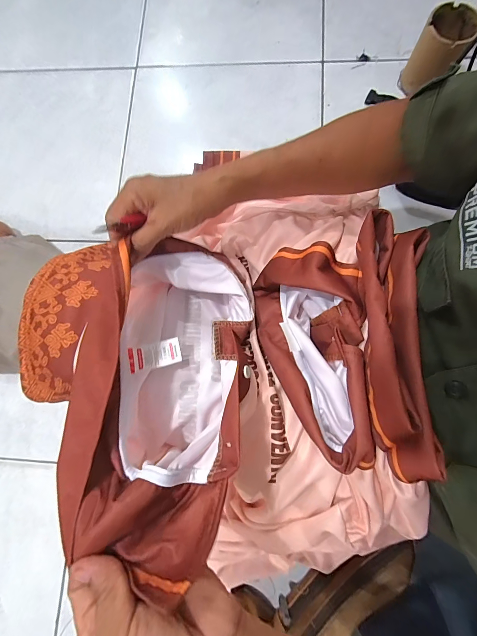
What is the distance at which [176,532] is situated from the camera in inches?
8.85

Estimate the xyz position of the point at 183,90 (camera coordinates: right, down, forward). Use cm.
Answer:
(-10.5, -45.5, 55.7)

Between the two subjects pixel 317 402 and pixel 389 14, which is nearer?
pixel 317 402

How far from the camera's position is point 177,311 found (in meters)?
0.363

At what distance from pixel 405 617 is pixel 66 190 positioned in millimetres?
834

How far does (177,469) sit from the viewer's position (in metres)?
0.234

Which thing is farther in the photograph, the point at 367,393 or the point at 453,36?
the point at 453,36

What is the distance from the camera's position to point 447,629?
30.8 centimetres

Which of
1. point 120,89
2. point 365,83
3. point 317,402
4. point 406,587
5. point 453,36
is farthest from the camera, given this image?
point 120,89

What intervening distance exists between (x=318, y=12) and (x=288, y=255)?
2.037 ft

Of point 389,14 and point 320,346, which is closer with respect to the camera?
point 320,346

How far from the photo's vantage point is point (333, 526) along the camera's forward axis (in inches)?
11.00

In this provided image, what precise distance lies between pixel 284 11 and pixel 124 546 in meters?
0.860

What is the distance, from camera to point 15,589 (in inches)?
19.73

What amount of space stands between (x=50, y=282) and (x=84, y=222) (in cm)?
25.0

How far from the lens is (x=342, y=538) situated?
0.901ft

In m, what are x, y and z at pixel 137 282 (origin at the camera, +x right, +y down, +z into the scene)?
(-0.116, -0.045, 0.345)

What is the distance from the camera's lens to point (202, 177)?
0.912 ft

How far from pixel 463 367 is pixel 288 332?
0.442 ft

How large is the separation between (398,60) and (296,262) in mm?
571

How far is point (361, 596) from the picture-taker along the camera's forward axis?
367 millimetres

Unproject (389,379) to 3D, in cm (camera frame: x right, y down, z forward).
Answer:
(10.9, 4.2, 20.7)

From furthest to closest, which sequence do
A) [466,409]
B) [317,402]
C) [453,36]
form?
[453,36]
[317,402]
[466,409]
